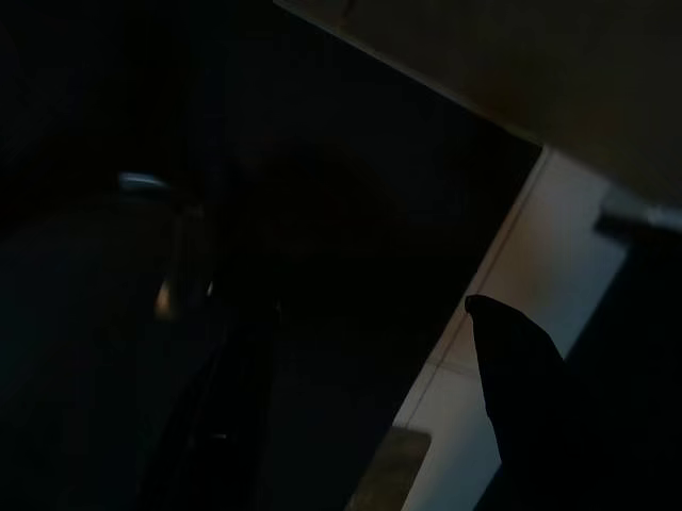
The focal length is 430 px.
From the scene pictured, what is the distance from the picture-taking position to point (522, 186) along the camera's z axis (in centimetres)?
67.4

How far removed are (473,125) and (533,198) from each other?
0.160m

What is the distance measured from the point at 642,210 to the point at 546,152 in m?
0.173

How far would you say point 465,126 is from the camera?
0.633 meters

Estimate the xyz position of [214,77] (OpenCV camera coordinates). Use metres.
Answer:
(-0.168, -0.225, 0.575)

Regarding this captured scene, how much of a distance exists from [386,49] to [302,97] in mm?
130

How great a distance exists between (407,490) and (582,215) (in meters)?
0.598

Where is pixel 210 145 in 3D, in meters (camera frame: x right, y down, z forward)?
(-0.179, -0.138, 0.594)

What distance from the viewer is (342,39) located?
1.882 ft

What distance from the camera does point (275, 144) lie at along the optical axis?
605 mm

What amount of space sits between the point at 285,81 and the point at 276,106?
3.6cm

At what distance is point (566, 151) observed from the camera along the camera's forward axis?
63.6 centimetres

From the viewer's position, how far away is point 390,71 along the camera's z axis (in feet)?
1.956

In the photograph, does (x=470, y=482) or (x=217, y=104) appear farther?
(x=470, y=482)

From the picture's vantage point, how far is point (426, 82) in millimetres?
601

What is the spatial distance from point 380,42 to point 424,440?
67.8 cm

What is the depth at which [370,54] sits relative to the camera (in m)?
0.583

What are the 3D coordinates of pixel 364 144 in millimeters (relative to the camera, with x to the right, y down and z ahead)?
(36, -146, 620)

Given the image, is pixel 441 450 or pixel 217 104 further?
pixel 441 450

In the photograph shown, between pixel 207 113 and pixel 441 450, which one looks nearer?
pixel 207 113

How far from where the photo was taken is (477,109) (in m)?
0.618
